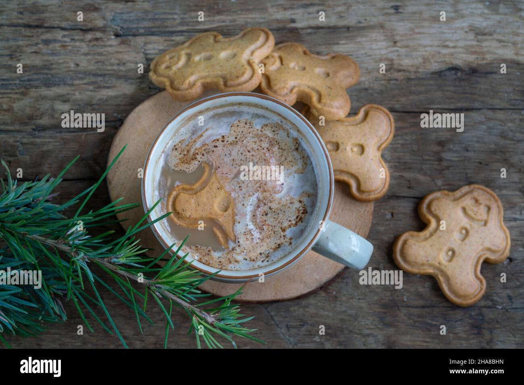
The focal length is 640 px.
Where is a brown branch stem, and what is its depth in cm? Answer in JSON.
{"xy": [127, 275], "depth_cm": 28.1}
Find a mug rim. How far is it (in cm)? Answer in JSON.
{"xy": [325, 157], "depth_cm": 31.7}
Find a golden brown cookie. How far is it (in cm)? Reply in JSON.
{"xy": [212, 64], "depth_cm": 34.7}
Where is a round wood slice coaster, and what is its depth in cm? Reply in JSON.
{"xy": [256, 290], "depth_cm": 34.0}
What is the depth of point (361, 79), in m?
0.370
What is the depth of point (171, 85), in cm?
34.5
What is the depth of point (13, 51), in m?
0.369
